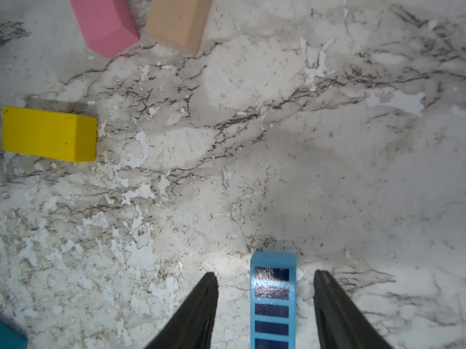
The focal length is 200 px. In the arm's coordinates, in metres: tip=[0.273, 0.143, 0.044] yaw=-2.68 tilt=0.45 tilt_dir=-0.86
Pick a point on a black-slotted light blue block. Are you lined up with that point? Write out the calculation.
Black-slotted light blue block: at (272, 302)
Spot straight below the gripper: (266, 266)
Error right in the picture ≈ 0.004 m
Error up in the picture ≈ -0.020 m
Picture right, in the arm's axes = (cos(yaw), sin(yaw)) = (cos(-2.68), sin(-2.68)) = (-0.895, -0.445)
Picture up, in the arm's axes = (-sin(yaw), cos(yaw)) = (0.445, -0.895)
Move = error right · picture right + error up · picture up = 0.004 · (-0.895, -0.445) + (-0.020) · (0.445, -0.895) = (-0.012, 0.016) m
Target = tip + move = (0.273, 0.143) + (-0.012, 0.016) = (0.261, 0.159) m
Length of the move = √((-0.012)² + 0.016²) = 0.02000 m
Lined up (within 0.02 m)? 0.02000 ≥ 0.02, so no
